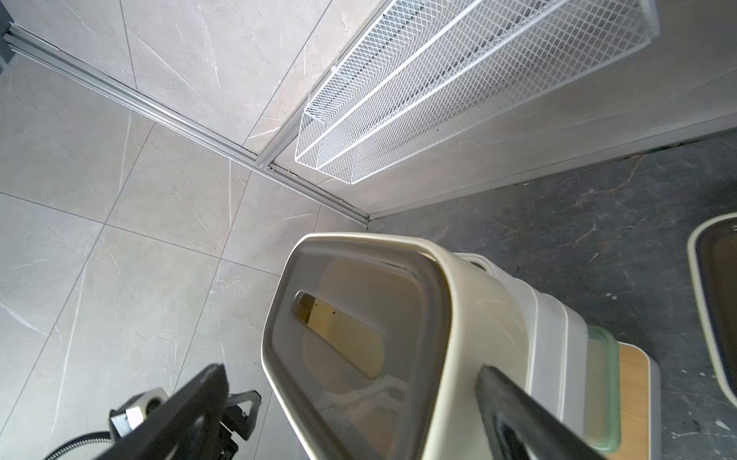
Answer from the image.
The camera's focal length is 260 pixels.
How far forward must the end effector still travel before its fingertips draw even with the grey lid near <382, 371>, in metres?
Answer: approximately 0.019 m
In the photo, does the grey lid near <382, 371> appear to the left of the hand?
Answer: no
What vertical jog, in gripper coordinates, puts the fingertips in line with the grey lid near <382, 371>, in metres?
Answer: 0.023 m down
